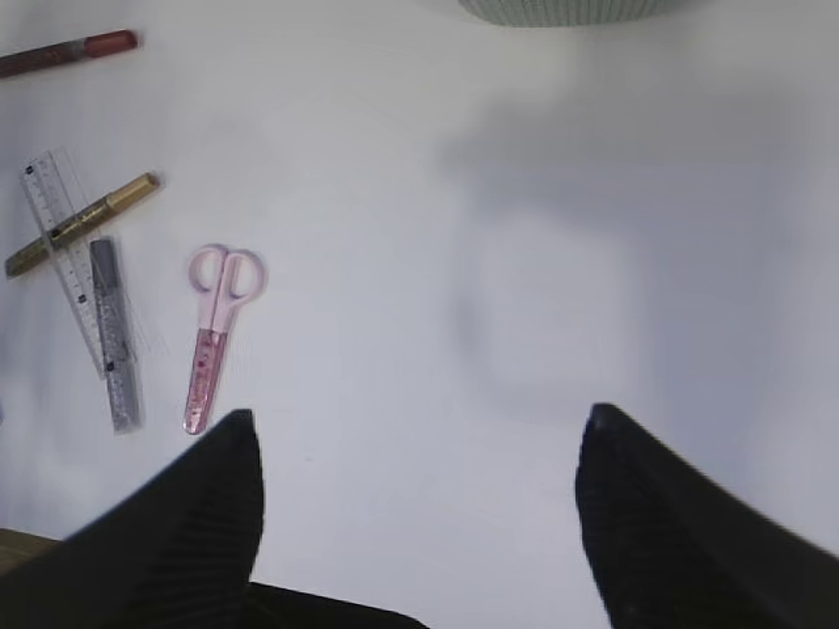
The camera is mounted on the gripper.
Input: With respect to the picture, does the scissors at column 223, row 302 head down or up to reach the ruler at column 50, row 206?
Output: up
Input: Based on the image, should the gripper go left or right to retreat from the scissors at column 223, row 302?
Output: right
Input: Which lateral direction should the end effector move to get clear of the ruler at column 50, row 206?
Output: right
